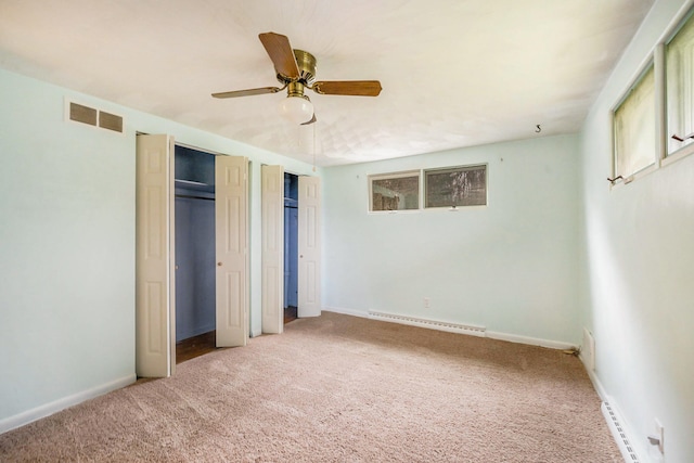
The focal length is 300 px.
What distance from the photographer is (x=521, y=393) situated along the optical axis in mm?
2453

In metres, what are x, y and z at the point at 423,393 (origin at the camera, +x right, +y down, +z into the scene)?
(0.63, 1.33, 2.47)

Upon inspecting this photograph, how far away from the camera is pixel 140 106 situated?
2652 millimetres

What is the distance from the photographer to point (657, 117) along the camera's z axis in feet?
4.62

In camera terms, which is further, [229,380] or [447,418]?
[229,380]

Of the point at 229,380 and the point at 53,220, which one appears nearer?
the point at 53,220

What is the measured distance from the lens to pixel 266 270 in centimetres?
394

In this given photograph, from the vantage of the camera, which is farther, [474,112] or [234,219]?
[234,219]

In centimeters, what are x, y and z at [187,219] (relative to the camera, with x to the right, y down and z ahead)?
(-211, -16, 394)

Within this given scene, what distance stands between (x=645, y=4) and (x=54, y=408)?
172 inches

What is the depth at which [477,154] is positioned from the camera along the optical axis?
381 centimetres

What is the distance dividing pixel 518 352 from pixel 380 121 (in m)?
2.87

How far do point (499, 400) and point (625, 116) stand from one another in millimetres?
2201

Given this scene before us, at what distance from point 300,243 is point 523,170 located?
3.24m

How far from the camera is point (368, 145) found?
3.78 metres

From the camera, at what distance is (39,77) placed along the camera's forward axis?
214cm

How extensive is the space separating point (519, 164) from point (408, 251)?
1.77m

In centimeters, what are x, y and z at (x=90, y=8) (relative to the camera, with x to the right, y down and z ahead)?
(-125, -109, 145)

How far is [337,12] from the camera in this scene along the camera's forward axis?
146cm

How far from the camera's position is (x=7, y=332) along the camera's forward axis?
2.03 metres

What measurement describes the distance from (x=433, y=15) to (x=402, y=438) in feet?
8.00

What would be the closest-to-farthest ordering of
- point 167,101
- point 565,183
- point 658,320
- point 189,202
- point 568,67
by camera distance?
point 658,320
point 568,67
point 167,101
point 565,183
point 189,202

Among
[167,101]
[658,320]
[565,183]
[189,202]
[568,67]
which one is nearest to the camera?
[658,320]
